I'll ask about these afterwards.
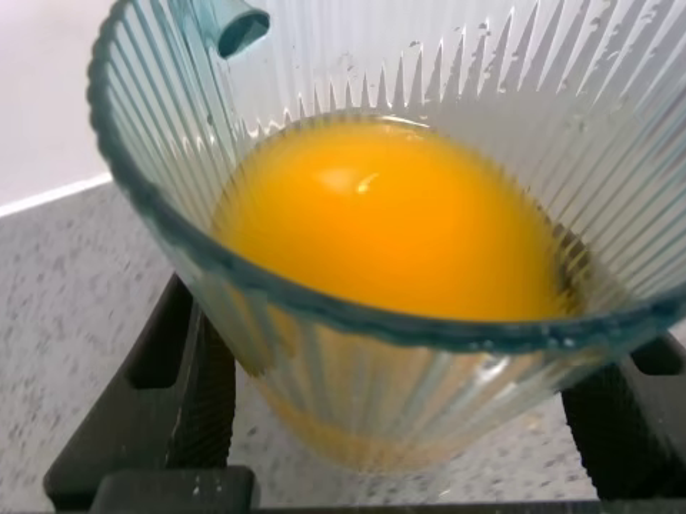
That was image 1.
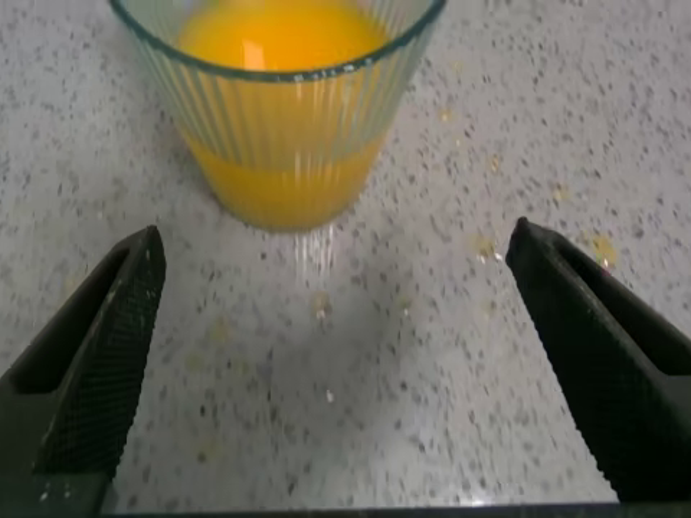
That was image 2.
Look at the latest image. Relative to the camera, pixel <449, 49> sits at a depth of 23.0 centimetres.
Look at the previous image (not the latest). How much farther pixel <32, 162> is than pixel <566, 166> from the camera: 14.7 centimetres.
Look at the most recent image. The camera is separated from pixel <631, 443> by 8.1 centimetres.
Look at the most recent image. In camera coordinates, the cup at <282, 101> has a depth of 9.9 centimetres.
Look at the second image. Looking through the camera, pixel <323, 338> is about 18.3 centimetres away.
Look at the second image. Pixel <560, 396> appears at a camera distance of 18.6 centimetres.
